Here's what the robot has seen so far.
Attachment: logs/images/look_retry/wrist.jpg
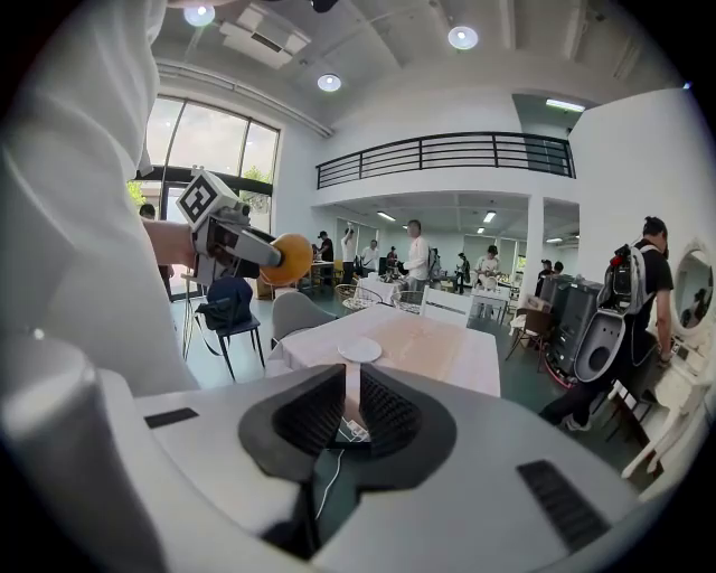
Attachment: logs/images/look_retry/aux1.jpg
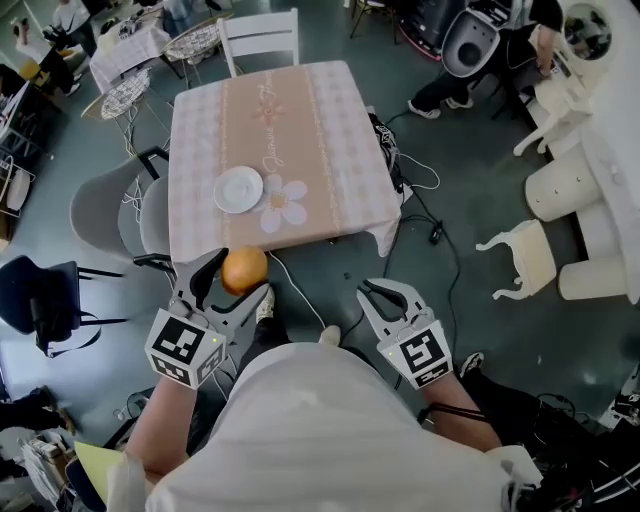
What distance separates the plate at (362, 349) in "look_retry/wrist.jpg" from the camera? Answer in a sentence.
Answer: That's 0.56 m.
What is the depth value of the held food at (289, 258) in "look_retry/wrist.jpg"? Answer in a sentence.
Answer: I'd estimate 0.22 m.
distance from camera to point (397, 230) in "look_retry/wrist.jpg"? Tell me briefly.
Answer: 5.67 m from the camera.
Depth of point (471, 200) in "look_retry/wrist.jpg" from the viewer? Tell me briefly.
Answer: Close to 3.21 m.
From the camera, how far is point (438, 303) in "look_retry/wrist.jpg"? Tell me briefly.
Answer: About 1.16 m from the camera.
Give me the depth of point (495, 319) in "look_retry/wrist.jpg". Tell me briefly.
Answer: Close to 3.04 m.
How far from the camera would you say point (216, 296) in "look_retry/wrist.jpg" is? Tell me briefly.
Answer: Roughly 1.21 m.
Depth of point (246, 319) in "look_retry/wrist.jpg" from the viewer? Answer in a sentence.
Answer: I'd say 1.33 m.
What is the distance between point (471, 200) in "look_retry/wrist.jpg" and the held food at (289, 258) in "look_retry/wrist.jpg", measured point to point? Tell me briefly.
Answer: Just about 4.41 m.
